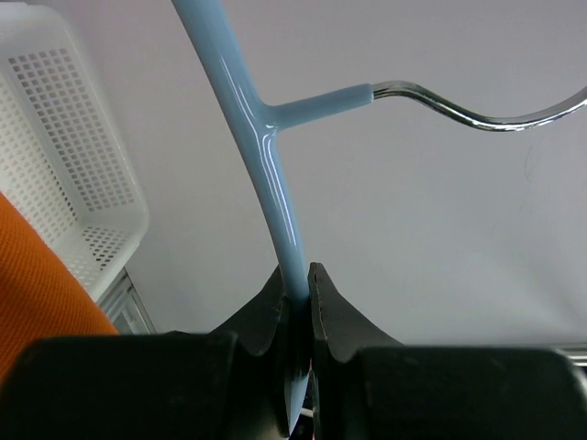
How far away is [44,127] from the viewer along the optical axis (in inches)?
21.02

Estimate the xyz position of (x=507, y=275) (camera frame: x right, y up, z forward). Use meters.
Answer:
(0.367, -0.096, 0.623)

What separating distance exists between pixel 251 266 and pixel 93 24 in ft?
1.483

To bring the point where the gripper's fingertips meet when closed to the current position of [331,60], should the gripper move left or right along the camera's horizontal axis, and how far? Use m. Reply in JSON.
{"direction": "right", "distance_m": 0.045}

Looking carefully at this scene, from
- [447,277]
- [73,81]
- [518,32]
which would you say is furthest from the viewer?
[447,277]

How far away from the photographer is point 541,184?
21.05 inches

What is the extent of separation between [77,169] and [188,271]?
0.267 meters

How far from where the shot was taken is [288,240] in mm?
86

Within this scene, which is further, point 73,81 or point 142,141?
point 142,141

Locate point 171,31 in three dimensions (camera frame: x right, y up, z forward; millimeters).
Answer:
(-174, 261, 489)

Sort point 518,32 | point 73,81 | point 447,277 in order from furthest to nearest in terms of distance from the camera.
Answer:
point 447,277 > point 73,81 > point 518,32

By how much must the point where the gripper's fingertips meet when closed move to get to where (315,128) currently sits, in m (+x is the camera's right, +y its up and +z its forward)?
(0.026, 0.156, 0.386)

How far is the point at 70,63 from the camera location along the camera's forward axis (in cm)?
49.7

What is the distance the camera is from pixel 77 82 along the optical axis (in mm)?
510

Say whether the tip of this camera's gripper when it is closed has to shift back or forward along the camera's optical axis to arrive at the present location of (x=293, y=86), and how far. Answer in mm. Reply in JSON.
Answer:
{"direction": "forward", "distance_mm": 359}

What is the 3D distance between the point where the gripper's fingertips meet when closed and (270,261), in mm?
527

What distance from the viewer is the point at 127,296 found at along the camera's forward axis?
0.711 m

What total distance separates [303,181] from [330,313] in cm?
50.1

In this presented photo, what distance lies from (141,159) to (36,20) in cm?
22.3

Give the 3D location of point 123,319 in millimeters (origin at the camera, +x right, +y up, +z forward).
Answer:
(-342, -193, 696)

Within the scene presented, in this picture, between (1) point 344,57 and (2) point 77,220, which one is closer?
(1) point 344,57

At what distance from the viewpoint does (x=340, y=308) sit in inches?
3.60

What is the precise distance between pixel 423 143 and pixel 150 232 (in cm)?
49.9

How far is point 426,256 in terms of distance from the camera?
62.5 centimetres

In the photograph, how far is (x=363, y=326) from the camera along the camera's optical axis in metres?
0.080

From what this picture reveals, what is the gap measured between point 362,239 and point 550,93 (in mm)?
338

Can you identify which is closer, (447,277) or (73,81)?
(73,81)
